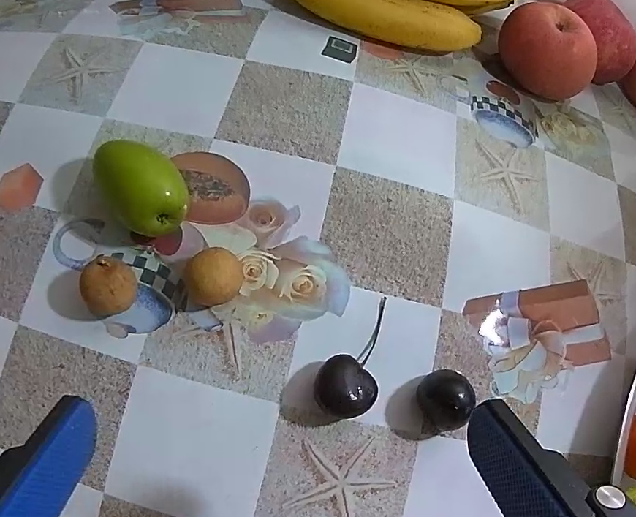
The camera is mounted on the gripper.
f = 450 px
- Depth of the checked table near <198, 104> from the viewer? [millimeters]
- 236 millimeters
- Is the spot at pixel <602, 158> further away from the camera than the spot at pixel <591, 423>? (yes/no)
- yes
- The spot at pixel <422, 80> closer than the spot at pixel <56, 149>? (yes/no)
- no
